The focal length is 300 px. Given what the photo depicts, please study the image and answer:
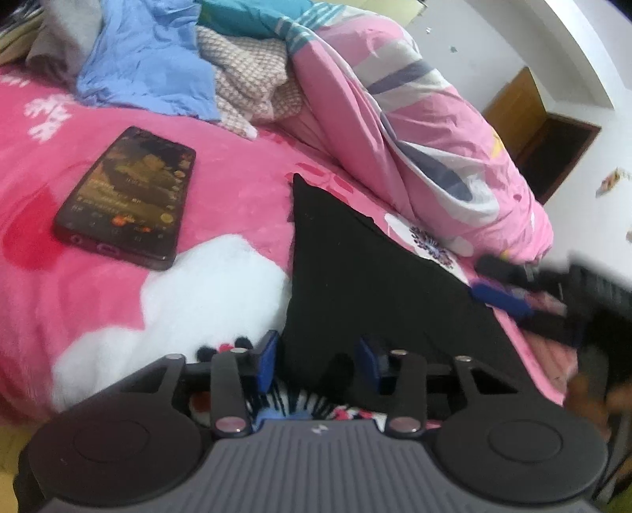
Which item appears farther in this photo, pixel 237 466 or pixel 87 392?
pixel 87 392

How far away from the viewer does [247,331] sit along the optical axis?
15.1cm

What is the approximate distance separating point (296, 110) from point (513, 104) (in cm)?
257.1

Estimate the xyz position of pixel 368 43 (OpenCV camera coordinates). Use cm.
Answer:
(10.3, -45.9, 46.2)

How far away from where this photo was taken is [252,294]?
16.9 centimetres

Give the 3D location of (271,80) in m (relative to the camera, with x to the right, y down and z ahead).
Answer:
(-0.077, -0.311, 0.407)

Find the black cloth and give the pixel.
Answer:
(356, 276)

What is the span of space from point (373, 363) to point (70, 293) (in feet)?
0.441

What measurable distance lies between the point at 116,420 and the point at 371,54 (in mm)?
642

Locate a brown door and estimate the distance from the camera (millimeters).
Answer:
(514, 107), 1920 millimeters

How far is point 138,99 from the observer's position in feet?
0.860

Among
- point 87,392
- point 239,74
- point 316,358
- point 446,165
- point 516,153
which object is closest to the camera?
point 87,392

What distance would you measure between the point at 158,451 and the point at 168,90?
1.457 ft

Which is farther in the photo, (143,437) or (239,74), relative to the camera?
(239,74)

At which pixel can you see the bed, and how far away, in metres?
(79, 276), 0.105 metres

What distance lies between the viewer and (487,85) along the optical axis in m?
2.061

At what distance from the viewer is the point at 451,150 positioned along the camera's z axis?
0.511m

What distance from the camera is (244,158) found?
0.329 metres

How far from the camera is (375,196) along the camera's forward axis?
590 millimetres

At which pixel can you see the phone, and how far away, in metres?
(126, 197), 0.150 metres

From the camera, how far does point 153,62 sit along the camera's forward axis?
0.294 metres
